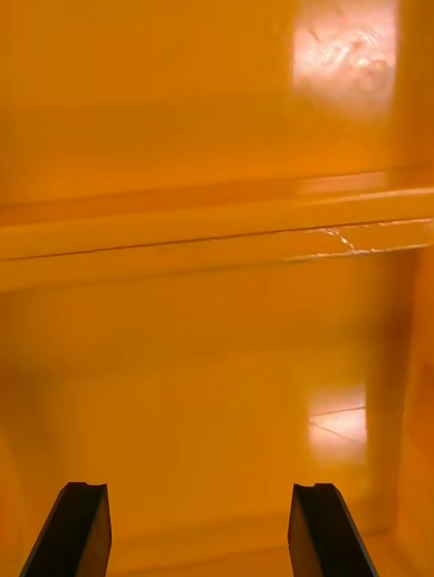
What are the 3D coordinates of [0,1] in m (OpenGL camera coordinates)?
(-0.112, 0.149, -0.209)

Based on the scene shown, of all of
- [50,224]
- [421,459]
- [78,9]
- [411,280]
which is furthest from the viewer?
[421,459]

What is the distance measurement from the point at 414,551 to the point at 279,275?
266 mm

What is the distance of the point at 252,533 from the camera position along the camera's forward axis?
342 millimetres

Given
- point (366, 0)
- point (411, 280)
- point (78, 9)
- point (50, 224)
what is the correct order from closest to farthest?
point (50, 224)
point (78, 9)
point (366, 0)
point (411, 280)

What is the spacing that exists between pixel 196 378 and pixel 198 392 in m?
0.01

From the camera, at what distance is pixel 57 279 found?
0.629ft

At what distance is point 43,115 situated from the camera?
0.23 meters

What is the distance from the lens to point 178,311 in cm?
27.3

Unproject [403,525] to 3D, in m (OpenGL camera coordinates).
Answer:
(0.161, -0.205, -0.350)

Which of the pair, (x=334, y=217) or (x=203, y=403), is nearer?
(x=334, y=217)

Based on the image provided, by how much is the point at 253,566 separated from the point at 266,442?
12.0 centimetres

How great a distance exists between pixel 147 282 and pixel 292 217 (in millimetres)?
108

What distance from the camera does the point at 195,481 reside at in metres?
0.32

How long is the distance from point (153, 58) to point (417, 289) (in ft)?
0.75

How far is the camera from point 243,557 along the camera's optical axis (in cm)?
34.5

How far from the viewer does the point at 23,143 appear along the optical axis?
0.752ft

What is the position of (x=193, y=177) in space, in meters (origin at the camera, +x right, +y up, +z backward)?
(-0.014, 0.068, -0.249)

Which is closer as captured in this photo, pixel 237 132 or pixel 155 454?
pixel 237 132

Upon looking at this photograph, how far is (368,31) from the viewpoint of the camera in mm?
240

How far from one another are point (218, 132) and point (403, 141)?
0.12 metres

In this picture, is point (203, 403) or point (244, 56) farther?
point (203, 403)

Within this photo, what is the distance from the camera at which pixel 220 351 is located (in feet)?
0.94
